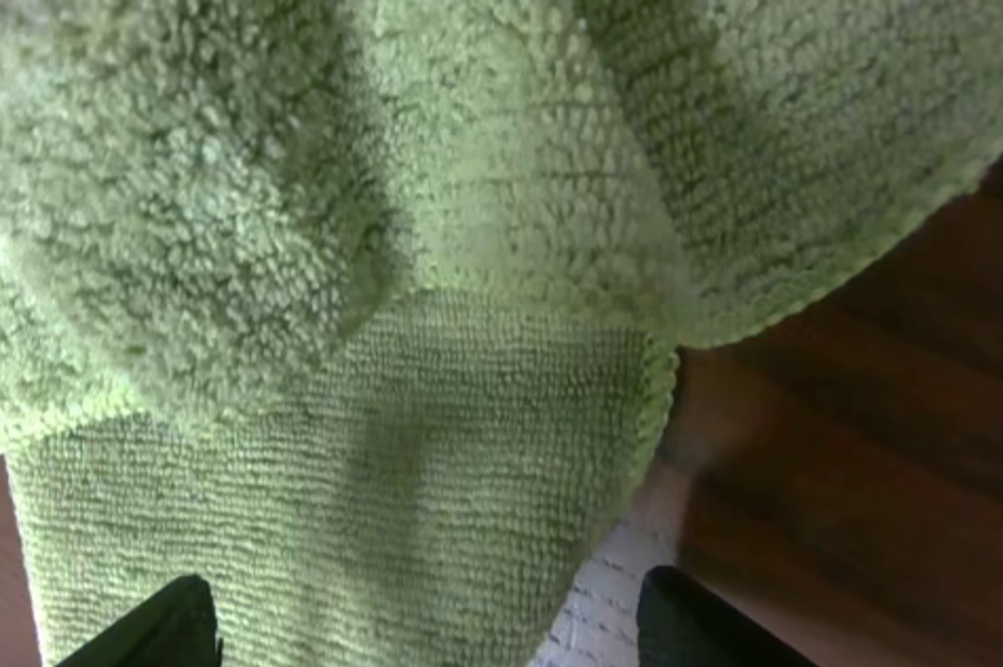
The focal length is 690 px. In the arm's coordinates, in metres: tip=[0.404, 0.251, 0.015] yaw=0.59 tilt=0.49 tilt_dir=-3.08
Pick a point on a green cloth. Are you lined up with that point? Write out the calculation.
Green cloth: at (277, 260)
Going straight down, the gripper lands at: (436, 600)
Offset right in the image: about -0.012 m
Offset up in the image: about 0.050 m
Image right, in the arm's axes = (cos(yaw), sin(yaw)) = (cos(0.59), sin(0.59)) = (0.831, 0.556)
Image up, in the arm's axes = (-sin(yaw), cos(yaw)) = (-0.556, 0.831)
Move = offset right * image right + offset up * image up = -0.012 * (0.831, 0.556) + 0.050 * (-0.556, 0.831) = (-0.038, 0.035) m
New position = tip + move = (0.404, 0.251) + (-0.038, 0.035) = (0.366, 0.286) m
Distance to move = sqrt((-0.038)^2 + 0.035^2) = 0.052 m
Lined up (within 0.02 m)? 0.052 >= 0.02, so no
